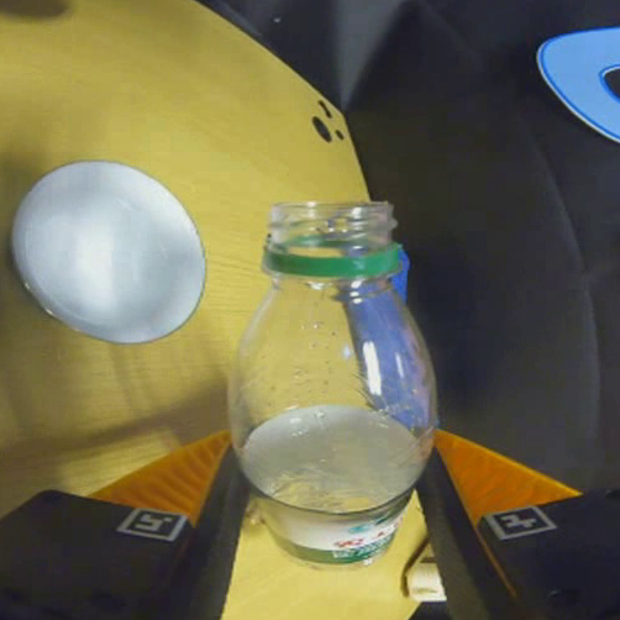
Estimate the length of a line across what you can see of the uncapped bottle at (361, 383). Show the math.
True span ≈ 5.9 cm
Edge pixels: (232, 383), (434, 383)
Apparent span = 434 - 232 = 202 px
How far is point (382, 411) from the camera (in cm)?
9.8
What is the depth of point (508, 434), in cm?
43.0
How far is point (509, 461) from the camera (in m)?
0.107
